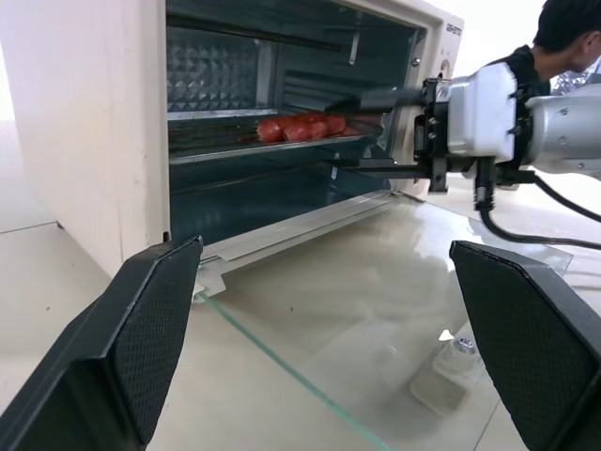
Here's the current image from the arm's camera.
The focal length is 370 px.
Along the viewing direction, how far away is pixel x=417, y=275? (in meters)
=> 0.309 m from the camera.
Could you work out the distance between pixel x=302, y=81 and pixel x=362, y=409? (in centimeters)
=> About 42.2 cm, straight-line.
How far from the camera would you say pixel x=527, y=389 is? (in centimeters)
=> Roughly 6.9 cm.
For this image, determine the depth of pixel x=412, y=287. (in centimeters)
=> The depth is 29.5 cm.
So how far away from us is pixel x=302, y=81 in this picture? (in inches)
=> Pixel x=302, y=81 sits about 19.5 in away.
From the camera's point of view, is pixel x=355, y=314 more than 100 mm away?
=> Yes.
